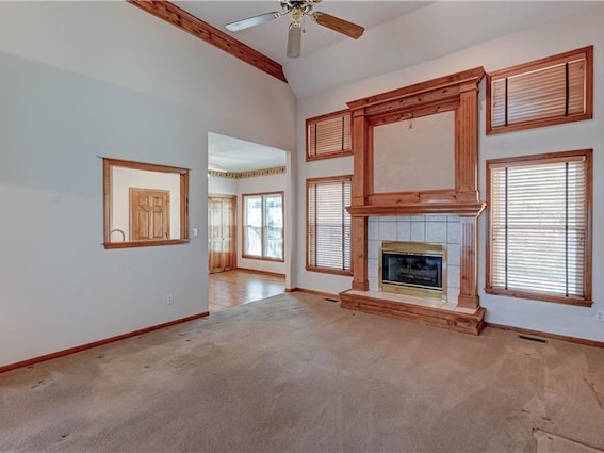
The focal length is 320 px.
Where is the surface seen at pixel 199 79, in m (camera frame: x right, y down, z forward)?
(-1.45, -2.09, 4.57)

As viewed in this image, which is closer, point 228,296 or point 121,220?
point 121,220

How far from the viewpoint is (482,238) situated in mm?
4333

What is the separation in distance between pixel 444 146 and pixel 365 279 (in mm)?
2346

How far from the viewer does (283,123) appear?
19.9 ft

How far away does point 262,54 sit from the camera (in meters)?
5.43

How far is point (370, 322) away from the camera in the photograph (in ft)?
14.6

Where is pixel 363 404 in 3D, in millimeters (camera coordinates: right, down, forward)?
(470, 1353, 2455)

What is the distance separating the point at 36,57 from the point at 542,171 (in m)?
5.65

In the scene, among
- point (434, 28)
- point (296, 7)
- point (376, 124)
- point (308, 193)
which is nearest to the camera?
point (296, 7)

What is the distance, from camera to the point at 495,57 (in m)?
4.24

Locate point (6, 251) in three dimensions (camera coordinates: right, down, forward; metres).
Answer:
(-2.74, 0.23, 2.97)

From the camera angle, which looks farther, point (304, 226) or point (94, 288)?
point (304, 226)

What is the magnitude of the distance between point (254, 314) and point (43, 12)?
4.23 m

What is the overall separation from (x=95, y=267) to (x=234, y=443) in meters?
2.60

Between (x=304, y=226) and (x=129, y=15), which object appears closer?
(x=129, y=15)

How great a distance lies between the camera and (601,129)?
11.7 feet

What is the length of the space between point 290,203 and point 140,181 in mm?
2732

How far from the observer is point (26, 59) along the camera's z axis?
306 centimetres

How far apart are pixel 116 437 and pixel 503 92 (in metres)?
5.34

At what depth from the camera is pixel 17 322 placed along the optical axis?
9.99 ft

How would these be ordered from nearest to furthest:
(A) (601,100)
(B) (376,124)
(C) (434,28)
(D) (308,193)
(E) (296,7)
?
1. (E) (296,7)
2. (A) (601,100)
3. (C) (434,28)
4. (B) (376,124)
5. (D) (308,193)

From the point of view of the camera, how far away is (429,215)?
4754 millimetres
